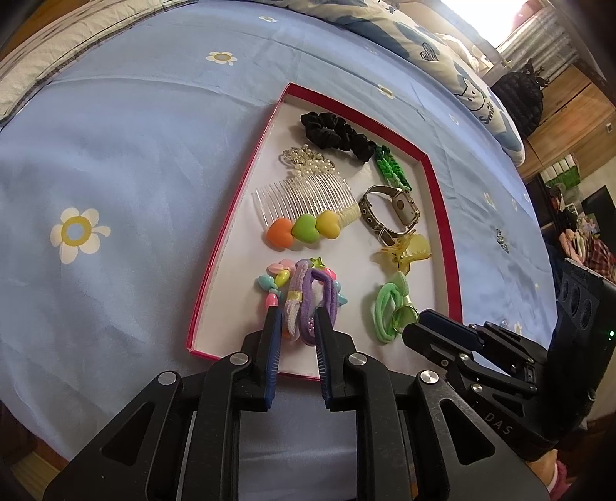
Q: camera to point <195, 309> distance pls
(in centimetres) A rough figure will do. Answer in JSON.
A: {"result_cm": 11}
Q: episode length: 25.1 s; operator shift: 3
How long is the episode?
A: 25.1 s
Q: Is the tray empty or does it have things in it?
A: The tray has several hair accessories and other small items in it.
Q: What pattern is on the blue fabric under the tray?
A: white and yellow flowers
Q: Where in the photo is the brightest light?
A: at the top right
